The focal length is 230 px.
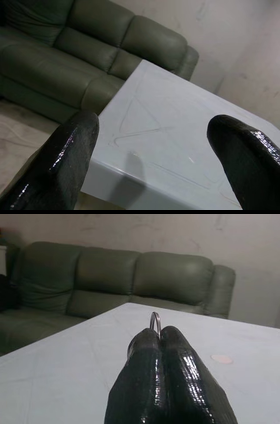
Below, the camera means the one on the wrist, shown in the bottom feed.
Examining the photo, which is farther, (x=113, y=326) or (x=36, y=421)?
(x=113, y=326)

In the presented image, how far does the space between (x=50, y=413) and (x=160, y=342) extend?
25.6cm

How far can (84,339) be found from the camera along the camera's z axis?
0.52 metres

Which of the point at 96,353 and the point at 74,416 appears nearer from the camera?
the point at 74,416

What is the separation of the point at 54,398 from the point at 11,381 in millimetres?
81

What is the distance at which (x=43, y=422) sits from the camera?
26.5 centimetres

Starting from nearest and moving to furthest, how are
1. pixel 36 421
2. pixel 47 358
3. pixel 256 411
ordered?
pixel 36 421 < pixel 256 411 < pixel 47 358

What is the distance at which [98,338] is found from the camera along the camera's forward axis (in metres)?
0.54

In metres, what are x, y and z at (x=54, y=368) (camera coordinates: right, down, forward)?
(-0.148, 0.085, 0.386)

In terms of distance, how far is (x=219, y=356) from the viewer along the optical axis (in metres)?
0.51

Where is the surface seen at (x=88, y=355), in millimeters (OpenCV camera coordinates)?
(-103, 72, 445)

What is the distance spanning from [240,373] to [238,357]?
80mm

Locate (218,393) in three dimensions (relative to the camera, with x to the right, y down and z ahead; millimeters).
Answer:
(22, 21, 64)

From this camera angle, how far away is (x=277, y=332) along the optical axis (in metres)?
0.86

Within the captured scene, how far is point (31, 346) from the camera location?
1.487 ft

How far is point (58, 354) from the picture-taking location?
43.3 centimetres

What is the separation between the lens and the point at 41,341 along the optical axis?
18.97 inches

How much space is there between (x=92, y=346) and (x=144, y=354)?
16.95 inches

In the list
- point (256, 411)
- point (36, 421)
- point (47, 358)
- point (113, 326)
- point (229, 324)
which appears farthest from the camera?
point (229, 324)

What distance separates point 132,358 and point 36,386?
310 mm

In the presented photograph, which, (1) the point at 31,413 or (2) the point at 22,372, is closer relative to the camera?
(1) the point at 31,413

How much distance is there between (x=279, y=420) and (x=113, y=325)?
17.42 inches

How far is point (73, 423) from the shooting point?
27.0cm
